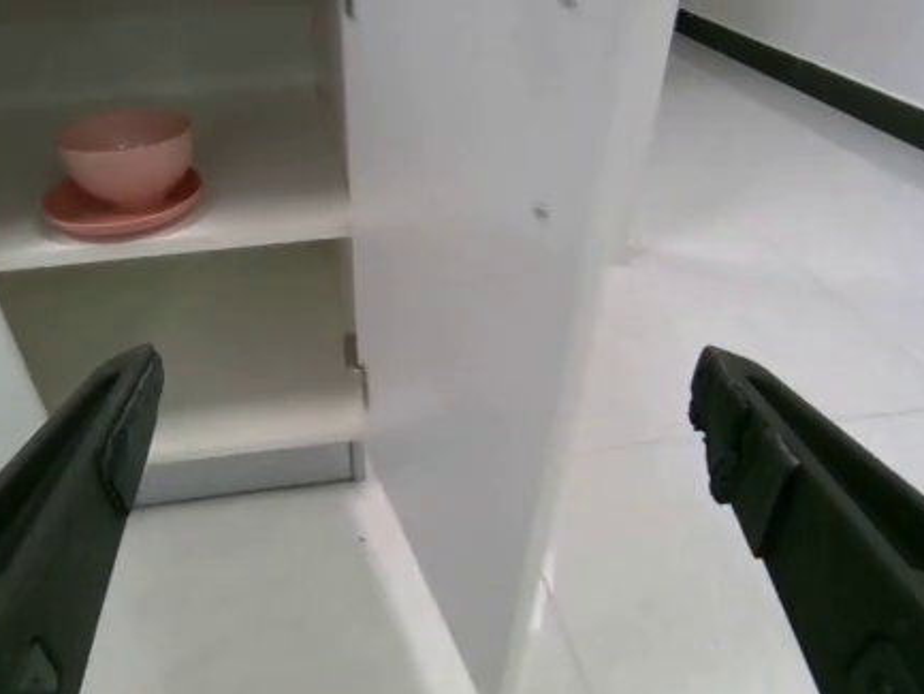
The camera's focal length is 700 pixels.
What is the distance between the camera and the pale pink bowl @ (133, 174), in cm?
69.5 cm
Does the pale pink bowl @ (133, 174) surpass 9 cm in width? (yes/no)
yes
